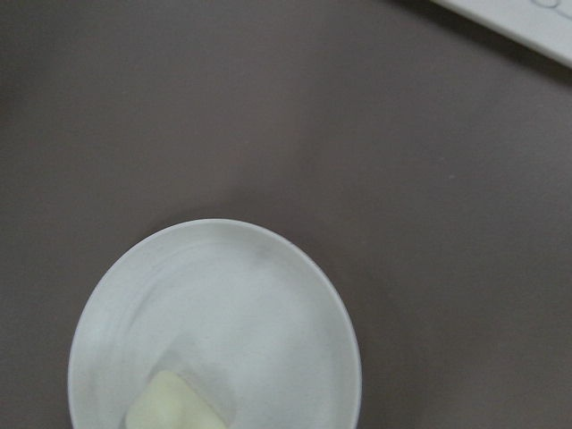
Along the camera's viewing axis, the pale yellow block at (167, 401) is 286 millimetres out.
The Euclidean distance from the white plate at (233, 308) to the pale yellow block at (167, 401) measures 78 millimetres.
